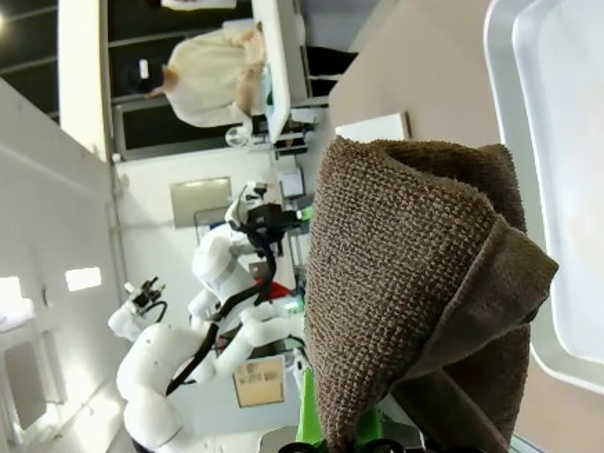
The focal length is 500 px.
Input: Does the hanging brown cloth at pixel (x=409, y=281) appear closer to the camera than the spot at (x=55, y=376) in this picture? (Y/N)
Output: Y
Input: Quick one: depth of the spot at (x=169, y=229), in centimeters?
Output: 591.7
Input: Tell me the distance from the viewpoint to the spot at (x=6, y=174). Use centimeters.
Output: 303.5
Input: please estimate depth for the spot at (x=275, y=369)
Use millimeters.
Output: 3257
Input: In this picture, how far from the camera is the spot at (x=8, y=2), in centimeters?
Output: 507.9
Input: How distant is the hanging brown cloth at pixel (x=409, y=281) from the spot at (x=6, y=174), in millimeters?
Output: 3589
